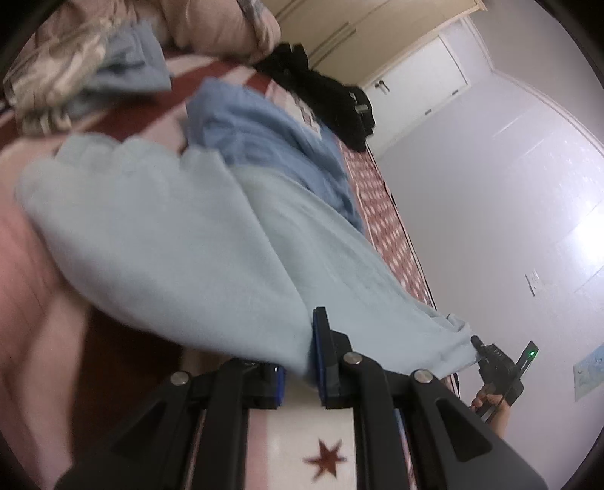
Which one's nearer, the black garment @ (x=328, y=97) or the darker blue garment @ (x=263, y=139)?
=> the darker blue garment
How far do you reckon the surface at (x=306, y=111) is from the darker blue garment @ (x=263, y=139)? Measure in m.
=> about 0.586 m
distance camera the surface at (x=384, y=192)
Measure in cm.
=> about 79.7 cm
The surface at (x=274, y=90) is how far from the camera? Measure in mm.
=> about 629 mm
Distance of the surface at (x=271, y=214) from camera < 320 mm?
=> yep
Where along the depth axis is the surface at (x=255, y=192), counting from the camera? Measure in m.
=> about 0.184 m
